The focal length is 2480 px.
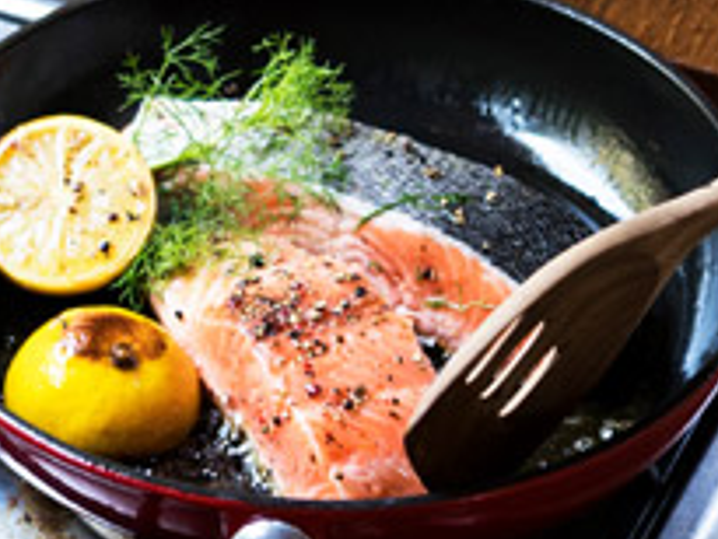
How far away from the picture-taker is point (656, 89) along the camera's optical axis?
107 cm

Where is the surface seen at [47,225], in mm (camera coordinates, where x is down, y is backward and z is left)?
(-18, -998, 126)

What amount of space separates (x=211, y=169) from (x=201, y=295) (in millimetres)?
76

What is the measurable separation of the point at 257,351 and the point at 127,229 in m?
0.08

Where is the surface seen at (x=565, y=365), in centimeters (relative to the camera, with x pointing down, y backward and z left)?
(3, -91, -7)

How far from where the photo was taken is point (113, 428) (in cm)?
91

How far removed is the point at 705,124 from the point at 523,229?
0.09 meters

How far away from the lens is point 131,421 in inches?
36.0

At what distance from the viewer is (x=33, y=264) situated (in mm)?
989

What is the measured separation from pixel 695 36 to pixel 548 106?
80 mm

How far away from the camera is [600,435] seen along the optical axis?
3.19 ft

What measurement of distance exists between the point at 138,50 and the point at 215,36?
0.12ft

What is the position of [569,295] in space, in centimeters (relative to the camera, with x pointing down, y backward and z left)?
(1, -89, -7)

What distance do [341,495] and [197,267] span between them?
5.3 inches

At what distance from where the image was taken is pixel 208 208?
102cm

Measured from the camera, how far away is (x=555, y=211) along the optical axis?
3.50ft

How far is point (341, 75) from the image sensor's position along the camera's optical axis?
1.12 metres

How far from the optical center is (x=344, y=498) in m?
0.90
